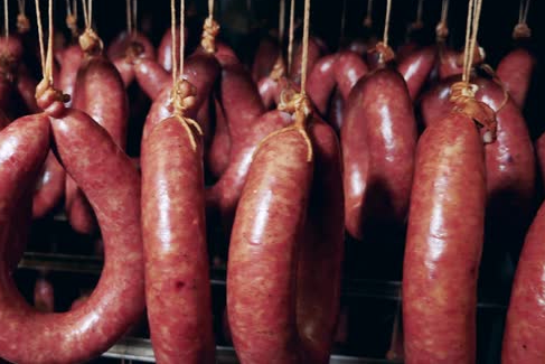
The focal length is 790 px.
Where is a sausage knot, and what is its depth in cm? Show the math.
Location: (473, 110)
Endpoints: (454, 83), (495, 139)
Size in the image = √((495 − 454)² + (139 − 83)²) = 69 px
Actual size ≈ 4.1 cm
Depth = focal length × actual size ÷ size in the image = 790 × 4.1 ÷ 69 = 46.9 cm
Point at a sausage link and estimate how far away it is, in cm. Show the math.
Location: (103, 111)
Endpoints: (81, 232), (105, 59)
Size in the image = √((105 − 81)² + (232 − 59)²) = 175 px
Actual size ≈ 12.8 cm
Depth = focal length × actual size ÷ size in the image = 790 × 12.8 ÷ 175 = 57.8 cm
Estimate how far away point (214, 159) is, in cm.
67.1
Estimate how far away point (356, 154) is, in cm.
61.5
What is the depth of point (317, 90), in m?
0.68
